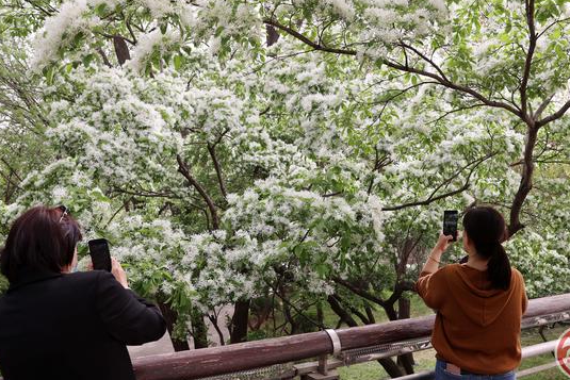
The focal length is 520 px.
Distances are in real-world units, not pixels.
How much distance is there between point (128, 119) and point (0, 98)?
20.2ft

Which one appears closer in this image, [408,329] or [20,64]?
[408,329]

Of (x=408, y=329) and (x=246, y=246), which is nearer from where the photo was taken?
(x=408, y=329)

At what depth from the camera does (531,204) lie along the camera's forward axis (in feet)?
22.8

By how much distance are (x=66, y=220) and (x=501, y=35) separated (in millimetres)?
3829

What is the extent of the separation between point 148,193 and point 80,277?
4.39 meters

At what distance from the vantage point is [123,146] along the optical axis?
4.37 meters

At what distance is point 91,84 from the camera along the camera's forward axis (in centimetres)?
481

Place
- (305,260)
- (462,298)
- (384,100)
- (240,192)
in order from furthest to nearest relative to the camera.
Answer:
(240,192)
(384,100)
(305,260)
(462,298)

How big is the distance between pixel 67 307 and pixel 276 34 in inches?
276

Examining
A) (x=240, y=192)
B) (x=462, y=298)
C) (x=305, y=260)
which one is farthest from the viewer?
(x=240, y=192)

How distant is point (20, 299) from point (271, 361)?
83cm

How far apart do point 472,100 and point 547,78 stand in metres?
0.83

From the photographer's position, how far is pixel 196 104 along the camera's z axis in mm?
5315

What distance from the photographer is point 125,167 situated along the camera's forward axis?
4.36m

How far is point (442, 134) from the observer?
5167mm

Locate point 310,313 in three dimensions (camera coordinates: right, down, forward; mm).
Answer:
(546, 2629, 11048)

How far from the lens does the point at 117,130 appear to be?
445 cm

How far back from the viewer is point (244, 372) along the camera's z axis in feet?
5.78

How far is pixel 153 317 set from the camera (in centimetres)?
133

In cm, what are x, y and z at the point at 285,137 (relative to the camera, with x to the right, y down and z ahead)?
(0, -68, 676)

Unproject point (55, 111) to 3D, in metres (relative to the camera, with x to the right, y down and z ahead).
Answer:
(-2.09, -0.72, 4.78)

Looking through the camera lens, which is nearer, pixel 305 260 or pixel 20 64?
pixel 305 260
